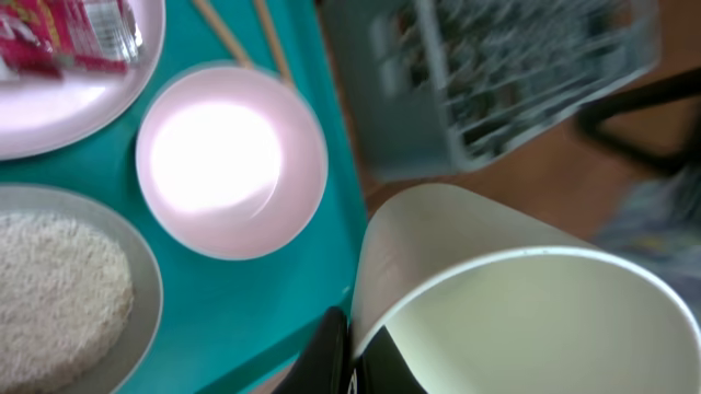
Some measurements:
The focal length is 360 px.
At what distance from the camera does pixel (299,372) appear? Report lengths in centimeters. Answer in a sentence.
Answer: The distance between the camera and pixel (299,372) comes out to 6.0 cm.
camera to pixel (506,49) distance pls
Report lengths in centimeters. Answer in a sentence.
Answer: In camera coordinates, pixel (506,49) has a depth of 43.4 cm.
Depth of pixel (261,68) from the viewer? Report lengths in centimeters. Answer in a sentence.
Answer: The distance from the camera to pixel (261,68) is 27.5 cm.
If you measured from the camera, would pixel (563,192) or pixel (263,228) be closer? Answer in a sentence.
Answer: Between pixel (563,192) and pixel (263,228), the one more in the foreground is pixel (263,228).
Pixel (661,203) — depth? Report lengths in centimeters. Answer in a sentence.
Answer: The z-distance from the camera to pixel (661,203) is 71.7 cm.
Does pixel (582,91) lie beyond 100 cm of the camera? Write 1 for yes and 0 for no.
Answer: 0
